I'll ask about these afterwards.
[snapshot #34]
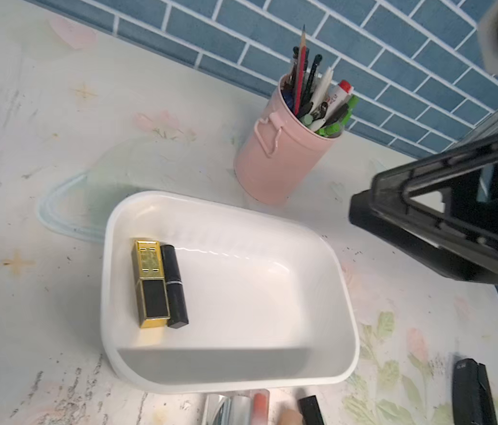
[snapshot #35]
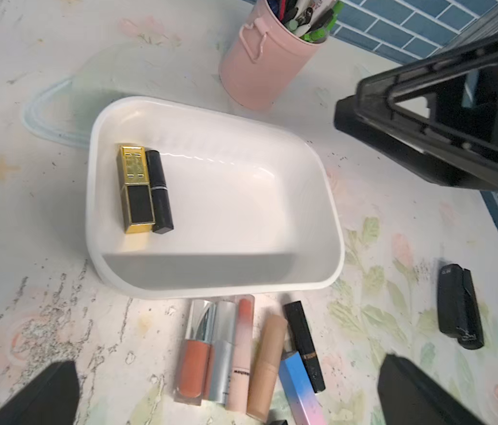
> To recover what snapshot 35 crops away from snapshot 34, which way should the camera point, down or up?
Up
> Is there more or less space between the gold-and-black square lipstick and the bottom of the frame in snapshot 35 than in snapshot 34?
More
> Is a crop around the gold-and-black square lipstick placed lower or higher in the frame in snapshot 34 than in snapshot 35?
Lower
